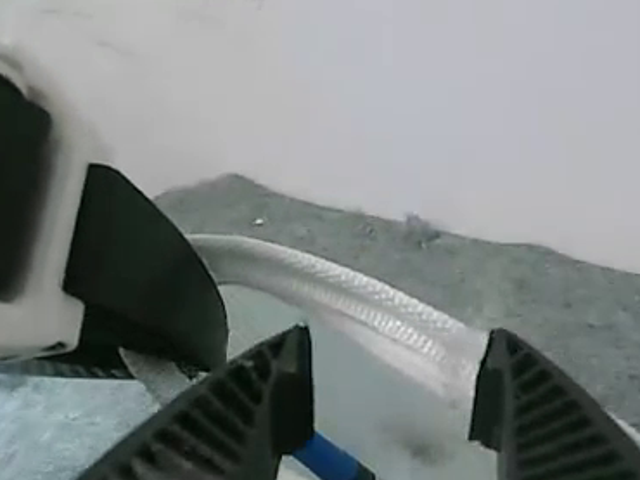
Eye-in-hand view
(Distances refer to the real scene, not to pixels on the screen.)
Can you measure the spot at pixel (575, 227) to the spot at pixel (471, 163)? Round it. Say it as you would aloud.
four inches
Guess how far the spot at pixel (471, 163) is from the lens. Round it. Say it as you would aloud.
twenty-two inches
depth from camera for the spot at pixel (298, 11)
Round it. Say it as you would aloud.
twenty-four inches
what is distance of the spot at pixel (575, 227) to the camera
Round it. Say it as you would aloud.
twenty-one inches
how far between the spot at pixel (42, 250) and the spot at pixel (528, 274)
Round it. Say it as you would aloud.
sixteen inches
